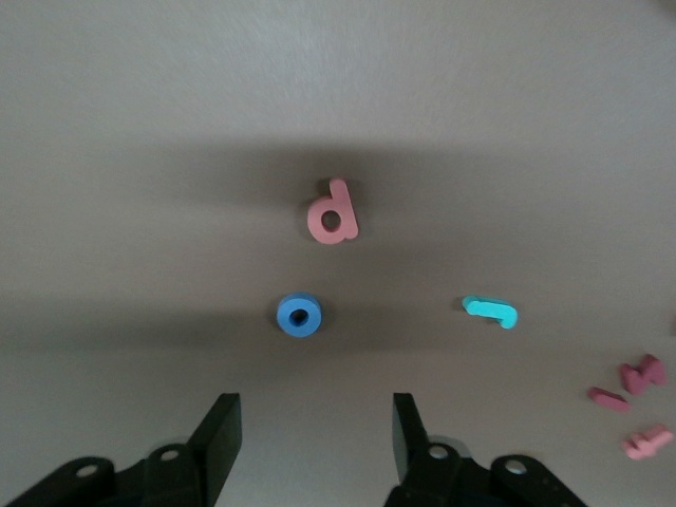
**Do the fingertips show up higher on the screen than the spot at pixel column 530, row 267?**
no

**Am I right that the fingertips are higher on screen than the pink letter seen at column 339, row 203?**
no

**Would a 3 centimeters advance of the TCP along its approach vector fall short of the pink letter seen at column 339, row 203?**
yes

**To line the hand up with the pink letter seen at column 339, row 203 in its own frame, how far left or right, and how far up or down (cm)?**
right 0.9 centimeters; up 8.6 centimeters

